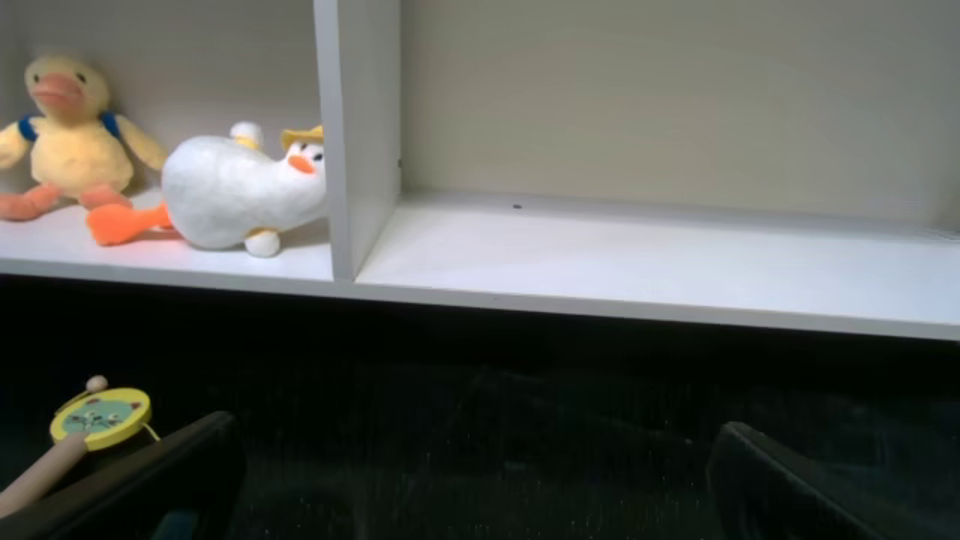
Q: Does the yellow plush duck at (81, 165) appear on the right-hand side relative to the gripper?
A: nope
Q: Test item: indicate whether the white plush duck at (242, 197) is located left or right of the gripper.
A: left
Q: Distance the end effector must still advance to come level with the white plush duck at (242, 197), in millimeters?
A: 224 millimeters
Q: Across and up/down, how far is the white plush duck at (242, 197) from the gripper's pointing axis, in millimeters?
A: 155 millimeters left, 31 millimeters down
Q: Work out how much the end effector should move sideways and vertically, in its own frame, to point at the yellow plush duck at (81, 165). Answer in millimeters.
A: 313 millimeters left, 31 millimeters down
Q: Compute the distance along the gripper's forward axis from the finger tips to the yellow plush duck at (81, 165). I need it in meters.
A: 0.294 meters
